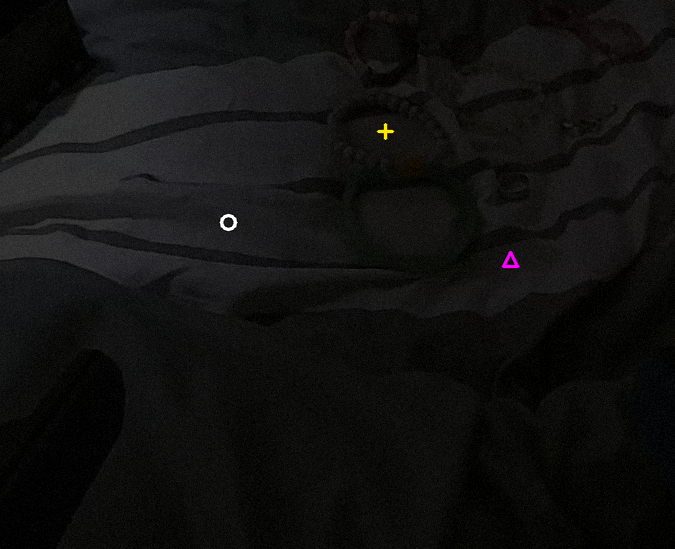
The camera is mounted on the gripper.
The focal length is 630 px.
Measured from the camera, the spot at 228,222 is 330 mm away.
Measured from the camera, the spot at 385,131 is 370 mm away.
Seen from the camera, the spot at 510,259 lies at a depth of 336 mm.
